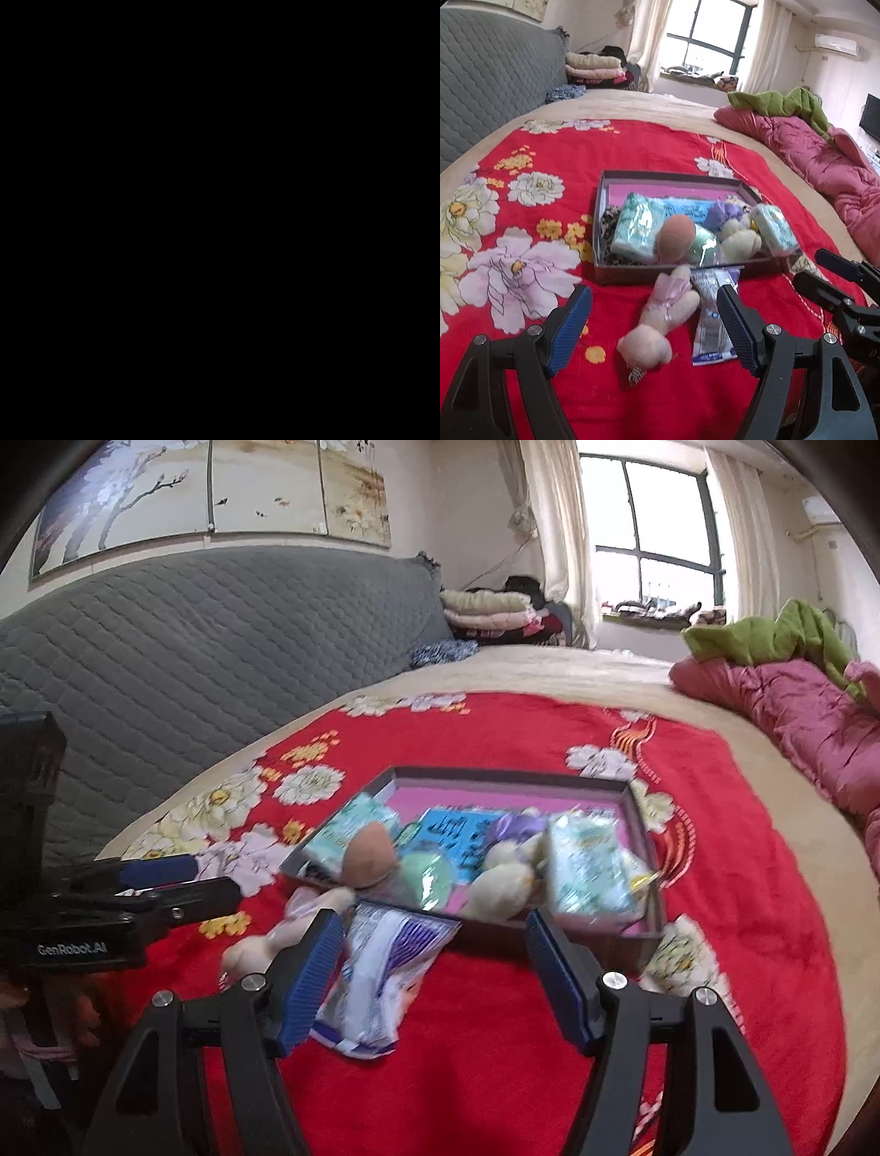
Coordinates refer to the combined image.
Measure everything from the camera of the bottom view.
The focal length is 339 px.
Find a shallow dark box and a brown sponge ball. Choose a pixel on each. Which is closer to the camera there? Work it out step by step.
Shallow dark box: at (638, 820), depth ~ 28.7 cm
Brown sponge ball: at (369, 855), depth ~ 24.1 cm
Compare the depths: 24.1 < 28.7
Closer: brown sponge ball
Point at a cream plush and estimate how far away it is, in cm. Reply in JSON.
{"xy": [503, 886], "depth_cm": 21.6}
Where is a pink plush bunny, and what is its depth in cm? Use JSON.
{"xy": [264, 943], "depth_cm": 20.1}
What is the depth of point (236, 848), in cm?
35.4
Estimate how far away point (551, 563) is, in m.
1.88
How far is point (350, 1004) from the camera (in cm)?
17.4
